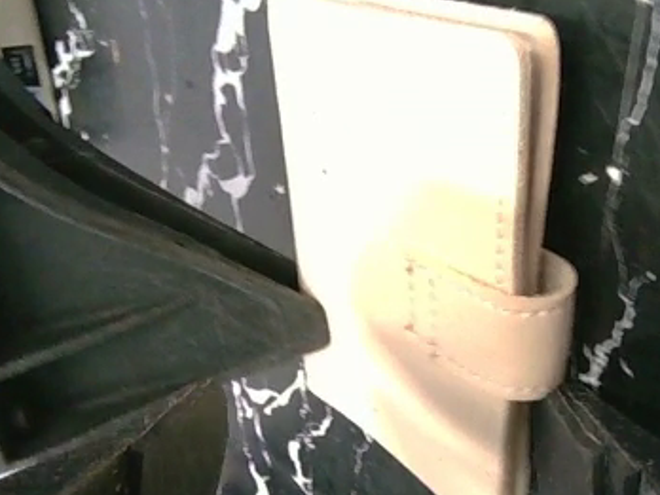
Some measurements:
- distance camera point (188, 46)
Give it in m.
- approx. 0.229m
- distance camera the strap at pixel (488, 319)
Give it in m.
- approx. 0.130m
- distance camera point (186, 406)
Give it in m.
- approx. 0.125m
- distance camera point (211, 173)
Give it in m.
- approx. 0.239m
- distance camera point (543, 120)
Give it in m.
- approx. 0.116m
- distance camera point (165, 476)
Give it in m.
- approx. 0.112m
